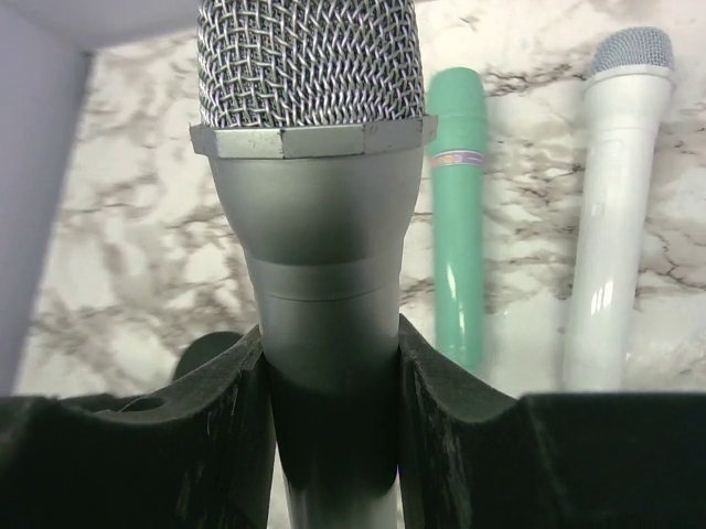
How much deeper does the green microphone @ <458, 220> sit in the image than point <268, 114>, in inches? 8.4
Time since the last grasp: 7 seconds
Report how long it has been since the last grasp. 7 seconds
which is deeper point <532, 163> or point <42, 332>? point <42, 332>
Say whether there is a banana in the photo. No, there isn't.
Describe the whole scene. A gripper's dark fingers are around a grey microphone with a metal mesh head, seen close up. Behind it, a green microphone-shaped object and a white microphone lie on a white marble-patterned surface with grey-brown veins. A plain grey edge runs along the left side.
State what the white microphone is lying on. The white microphone is lying on a marble-patterned surface.
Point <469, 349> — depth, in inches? 10.8
